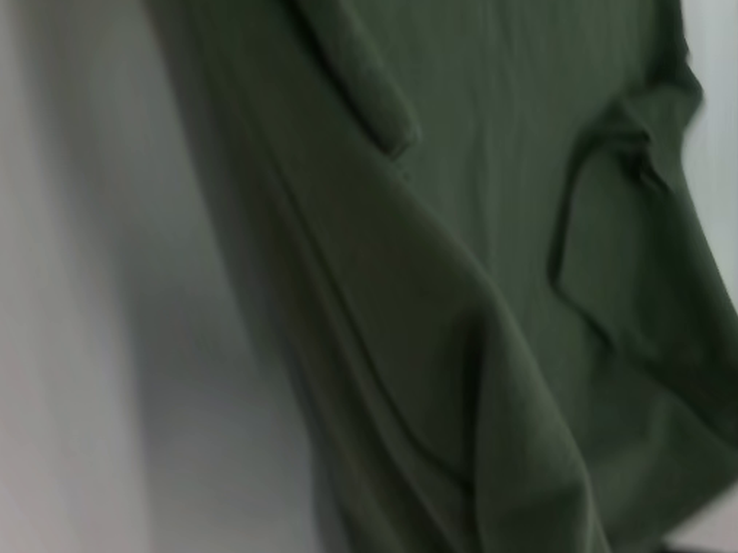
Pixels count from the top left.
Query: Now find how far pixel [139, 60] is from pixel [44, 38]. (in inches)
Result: Roughly 1 inch.
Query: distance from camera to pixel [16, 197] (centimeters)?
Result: It's 17 centimeters away.
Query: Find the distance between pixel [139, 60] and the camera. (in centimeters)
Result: 20 centimeters or so.
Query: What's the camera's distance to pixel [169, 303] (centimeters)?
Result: Close to 21 centimeters.
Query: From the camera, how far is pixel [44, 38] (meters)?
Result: 0.18 meters from the camera.
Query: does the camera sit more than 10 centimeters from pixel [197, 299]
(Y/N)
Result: Y
